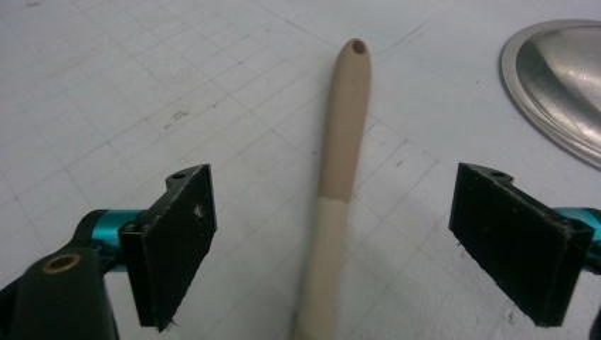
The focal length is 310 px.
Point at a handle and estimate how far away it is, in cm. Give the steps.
Position in the image: (338, 162)
Endpoints: (317, 187), (352, 193)
Span in pixels = √((352 − 317)² + (193 − 187)²) = 36 px
Physical span ≈ 1.7 cm
Distance = focal length × physical span / span in pixels = 310 × 1.7 / 36 = 14.6 cm
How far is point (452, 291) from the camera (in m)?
0.13
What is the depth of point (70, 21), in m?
0.23
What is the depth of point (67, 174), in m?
0.16
